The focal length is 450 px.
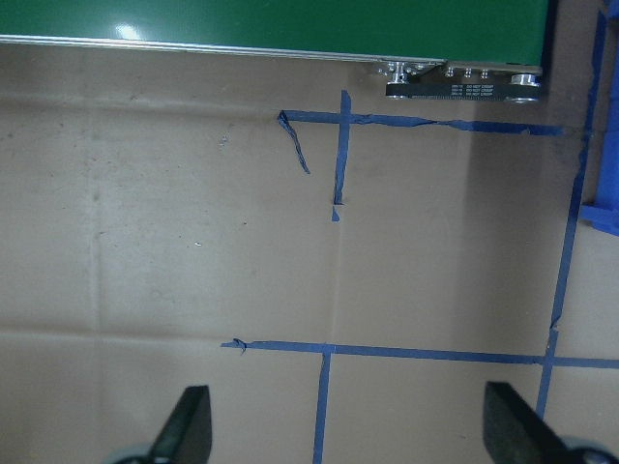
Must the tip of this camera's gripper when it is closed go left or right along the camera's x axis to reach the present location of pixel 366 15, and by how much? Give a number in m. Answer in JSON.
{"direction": "right", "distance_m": 0.032}

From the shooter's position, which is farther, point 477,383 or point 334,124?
point 477,383

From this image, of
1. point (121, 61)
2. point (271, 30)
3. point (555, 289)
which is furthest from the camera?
point (555, 289)

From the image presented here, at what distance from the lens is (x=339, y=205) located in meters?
0.457

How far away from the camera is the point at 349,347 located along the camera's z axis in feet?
1.582

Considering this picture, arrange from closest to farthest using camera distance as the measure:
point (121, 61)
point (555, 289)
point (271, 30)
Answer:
point (271, 30) < point (121, 61) < point (555, 289)

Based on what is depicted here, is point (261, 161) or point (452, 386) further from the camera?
point (452, 386)

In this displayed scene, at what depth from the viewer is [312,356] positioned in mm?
484

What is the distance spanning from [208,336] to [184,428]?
1.232 feet

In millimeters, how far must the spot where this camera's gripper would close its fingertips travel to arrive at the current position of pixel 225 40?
305

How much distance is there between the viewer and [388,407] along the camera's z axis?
494mm

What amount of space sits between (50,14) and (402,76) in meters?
0.294

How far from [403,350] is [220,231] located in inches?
9.14

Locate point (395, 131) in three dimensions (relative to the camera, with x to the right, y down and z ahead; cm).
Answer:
(8.2, -9.9, 44.4)

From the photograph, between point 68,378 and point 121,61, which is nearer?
point 121,61

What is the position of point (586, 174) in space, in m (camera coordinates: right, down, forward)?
(0.276, -0.058, 0.450)

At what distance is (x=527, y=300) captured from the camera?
0.473m

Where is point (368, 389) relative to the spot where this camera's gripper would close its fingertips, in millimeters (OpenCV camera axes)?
(50, 114, 330)

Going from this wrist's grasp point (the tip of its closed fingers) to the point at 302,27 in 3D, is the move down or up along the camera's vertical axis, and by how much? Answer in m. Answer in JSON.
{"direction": "up", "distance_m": 0.222}

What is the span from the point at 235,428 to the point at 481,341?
28.5 centimetres

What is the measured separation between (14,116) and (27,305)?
0.644 ft

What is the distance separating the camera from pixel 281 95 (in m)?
0.439

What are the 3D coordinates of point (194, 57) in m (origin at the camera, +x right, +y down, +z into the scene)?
(-0.112, -0.168, 0.433)

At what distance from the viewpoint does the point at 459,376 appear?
1.599 ft

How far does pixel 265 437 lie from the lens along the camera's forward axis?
50.1 cm

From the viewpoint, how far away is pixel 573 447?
0.502 meters

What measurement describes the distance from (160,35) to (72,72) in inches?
5.19
